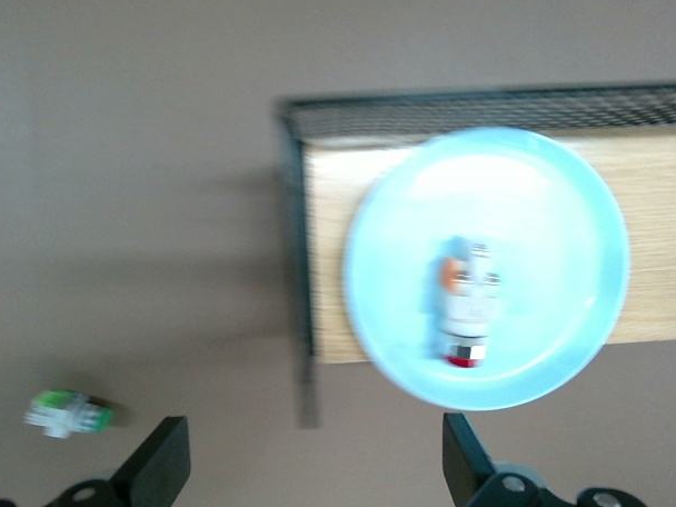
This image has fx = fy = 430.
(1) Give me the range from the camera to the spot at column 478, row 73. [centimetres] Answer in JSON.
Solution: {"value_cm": 43.0}
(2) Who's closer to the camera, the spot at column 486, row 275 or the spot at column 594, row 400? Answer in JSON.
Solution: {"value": "spot at column 486, row 275"}
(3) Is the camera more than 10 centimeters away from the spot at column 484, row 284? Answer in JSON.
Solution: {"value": true}
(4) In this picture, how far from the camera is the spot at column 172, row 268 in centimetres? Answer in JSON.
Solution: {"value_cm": 44.4}
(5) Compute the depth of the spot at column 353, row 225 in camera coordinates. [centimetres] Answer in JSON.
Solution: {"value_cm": 28.0}
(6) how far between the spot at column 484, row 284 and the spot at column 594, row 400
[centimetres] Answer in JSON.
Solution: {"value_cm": 33.9}
